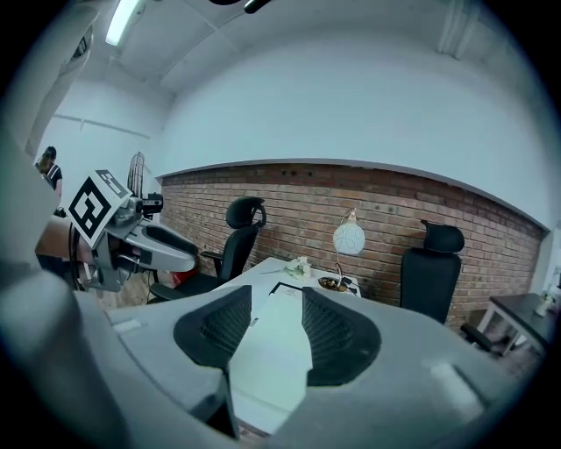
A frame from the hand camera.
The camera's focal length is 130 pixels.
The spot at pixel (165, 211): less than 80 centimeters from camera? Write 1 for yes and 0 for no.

0

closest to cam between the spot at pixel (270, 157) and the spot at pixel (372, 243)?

the spot at pixel (372, 243)

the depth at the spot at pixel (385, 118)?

about 49.4 centimeters

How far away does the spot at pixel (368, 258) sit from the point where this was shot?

about 69.5 centimeters

